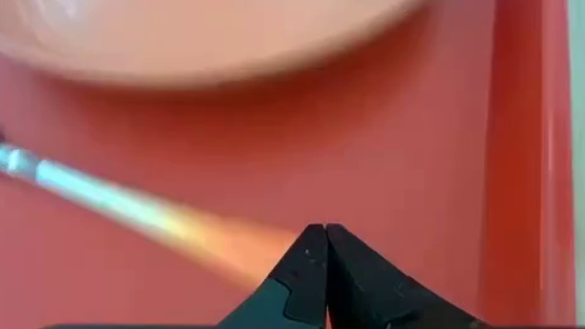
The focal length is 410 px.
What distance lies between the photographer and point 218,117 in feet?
0.583

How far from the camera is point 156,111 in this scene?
0.181 m

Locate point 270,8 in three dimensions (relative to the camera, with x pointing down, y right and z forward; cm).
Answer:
(-7.4, -1.1, 19.4)

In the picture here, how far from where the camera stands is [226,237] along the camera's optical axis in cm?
15.3

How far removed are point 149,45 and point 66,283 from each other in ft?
0.363

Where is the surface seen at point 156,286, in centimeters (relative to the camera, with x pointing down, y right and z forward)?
(4.5, -5.0, 14.7)

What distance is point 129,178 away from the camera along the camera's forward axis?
167 mm

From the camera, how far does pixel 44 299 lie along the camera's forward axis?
147 mm

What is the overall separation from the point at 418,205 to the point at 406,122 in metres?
0.037

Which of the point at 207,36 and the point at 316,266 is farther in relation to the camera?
the point at 207,36

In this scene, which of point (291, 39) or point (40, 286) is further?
point (291, 39)

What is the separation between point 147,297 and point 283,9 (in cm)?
14.0

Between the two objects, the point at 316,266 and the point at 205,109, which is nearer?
the point at 316,266

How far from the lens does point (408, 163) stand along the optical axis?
160 millimetres

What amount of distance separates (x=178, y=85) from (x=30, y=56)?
0.057m

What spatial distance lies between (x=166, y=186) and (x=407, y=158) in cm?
9.8

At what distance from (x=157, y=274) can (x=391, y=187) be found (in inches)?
3.72

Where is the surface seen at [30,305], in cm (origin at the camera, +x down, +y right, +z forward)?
(5.3, -9.8, 14.6)

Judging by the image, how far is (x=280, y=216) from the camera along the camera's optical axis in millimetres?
155

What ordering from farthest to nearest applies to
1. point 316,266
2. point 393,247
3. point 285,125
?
point 285,125 > point 393,247 > point 316,266

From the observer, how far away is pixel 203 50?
187mm

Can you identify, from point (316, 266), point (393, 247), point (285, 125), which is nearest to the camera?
point (316, 266)

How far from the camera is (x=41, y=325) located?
143 mm
